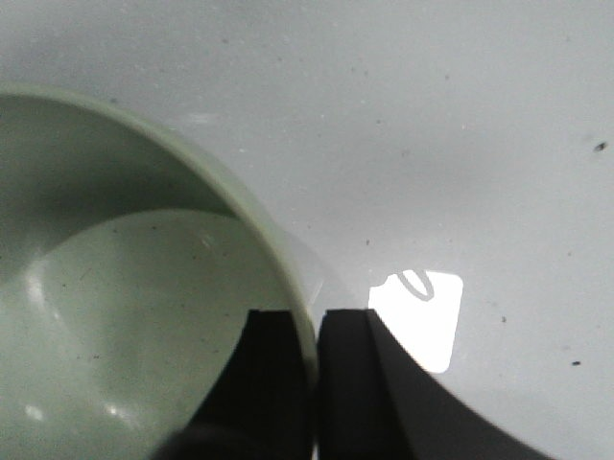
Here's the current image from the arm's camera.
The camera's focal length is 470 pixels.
> What's the range from the camera to the point at <530, 272>? In cm, please. Answer in JSON.
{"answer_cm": 17.8}
> Is the point at <52, 378> in excess of 10 centimetres from the lens? Answer in JSON.
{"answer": true}
> Hey, which is nearer the camera, the point at <289, 445> or the point at <275, 179>? Answer in JSON.
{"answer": "point at <289, 445>"}
> So how far away from us is the point at <138, 190> in this picture? In cm, please. Answer in JSON.
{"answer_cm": 16.3}
> How distant is the point at <275, 179> from the point at <311, 18>? In cm, please. Answer in JSON.
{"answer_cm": 5.8}
